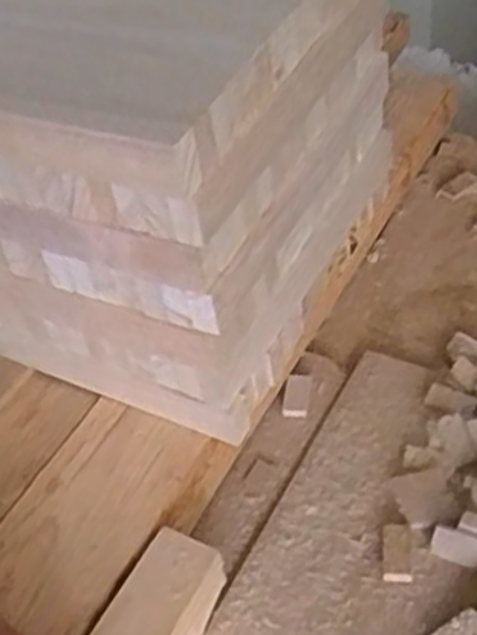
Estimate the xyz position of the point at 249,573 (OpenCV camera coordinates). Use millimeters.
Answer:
(5, 121, 419)

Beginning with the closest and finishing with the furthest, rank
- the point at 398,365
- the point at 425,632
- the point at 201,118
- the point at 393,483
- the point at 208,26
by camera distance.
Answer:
the point at 201,118 < the point at 208,26 < the point at 425,632 < the point at 393,483 < the point at 398,365

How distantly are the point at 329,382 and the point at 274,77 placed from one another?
7.80 inches

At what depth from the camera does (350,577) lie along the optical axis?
1.359ft

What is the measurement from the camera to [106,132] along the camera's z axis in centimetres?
31.7

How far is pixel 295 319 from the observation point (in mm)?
464

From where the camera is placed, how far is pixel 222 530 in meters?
0.440

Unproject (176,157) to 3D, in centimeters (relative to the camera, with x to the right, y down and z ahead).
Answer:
(-2.3, -5.9, 31.2)

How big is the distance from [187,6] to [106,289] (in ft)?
0.435

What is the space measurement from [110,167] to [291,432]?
0.205 m

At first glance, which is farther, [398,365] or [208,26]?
[398,365]

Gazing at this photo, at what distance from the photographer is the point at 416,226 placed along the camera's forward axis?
59.0 cm

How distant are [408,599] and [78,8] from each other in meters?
0.314

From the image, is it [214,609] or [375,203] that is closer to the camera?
[214,609]

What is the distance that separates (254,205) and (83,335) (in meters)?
0.116

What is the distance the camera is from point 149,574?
382 mm

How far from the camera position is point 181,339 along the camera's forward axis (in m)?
0.393

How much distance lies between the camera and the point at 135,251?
36.3 cm

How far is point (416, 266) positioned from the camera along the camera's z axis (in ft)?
1.855

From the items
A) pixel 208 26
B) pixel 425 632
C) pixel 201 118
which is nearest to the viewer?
pixel 201 118

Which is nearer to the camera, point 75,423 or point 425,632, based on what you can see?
point 425,632

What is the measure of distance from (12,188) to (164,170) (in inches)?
3.60

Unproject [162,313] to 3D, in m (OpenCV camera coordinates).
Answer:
(-0.034, -0.002, 0.387)
